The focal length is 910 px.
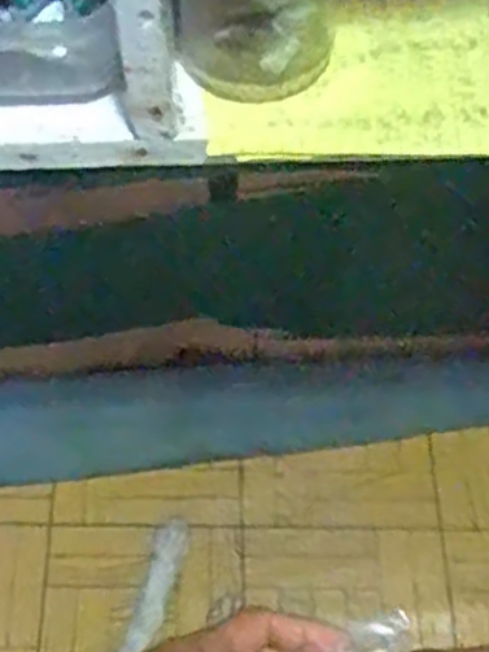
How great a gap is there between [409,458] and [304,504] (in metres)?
0.13

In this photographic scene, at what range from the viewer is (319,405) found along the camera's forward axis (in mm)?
1107

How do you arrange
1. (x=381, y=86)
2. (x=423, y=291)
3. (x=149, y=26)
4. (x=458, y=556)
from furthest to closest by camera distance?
(x=423, y=291), (x=458, y=556), (x=381, y=86), (x=149, y=26)

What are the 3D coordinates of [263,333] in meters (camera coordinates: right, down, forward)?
(0.023, 0.010, 1.088)

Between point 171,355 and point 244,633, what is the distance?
2.380 ft

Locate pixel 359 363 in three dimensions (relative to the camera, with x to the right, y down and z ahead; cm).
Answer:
(13.9, 4.5, 109.6)

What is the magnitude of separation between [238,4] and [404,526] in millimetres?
717

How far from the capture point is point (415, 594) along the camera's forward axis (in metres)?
0.96

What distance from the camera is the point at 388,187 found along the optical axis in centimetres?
104.3

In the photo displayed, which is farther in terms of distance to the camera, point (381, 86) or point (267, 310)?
point (267, 310)

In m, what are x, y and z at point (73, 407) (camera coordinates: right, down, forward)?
(-0.209, 0.100, 1.113)

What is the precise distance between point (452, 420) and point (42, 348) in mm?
496

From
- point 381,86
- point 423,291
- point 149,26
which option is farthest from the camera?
point 423,291

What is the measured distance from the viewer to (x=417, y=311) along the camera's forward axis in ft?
3.56

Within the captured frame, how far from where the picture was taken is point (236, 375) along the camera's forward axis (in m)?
1.10

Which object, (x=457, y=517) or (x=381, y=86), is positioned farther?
(x=457, y=517)

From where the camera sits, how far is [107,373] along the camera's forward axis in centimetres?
110.0

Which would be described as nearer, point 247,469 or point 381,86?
point 381,86

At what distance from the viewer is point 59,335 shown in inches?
41.94

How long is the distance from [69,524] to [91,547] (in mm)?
42

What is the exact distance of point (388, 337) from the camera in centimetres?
109.2

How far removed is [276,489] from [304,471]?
0.125ft

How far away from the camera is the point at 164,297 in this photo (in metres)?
1.07
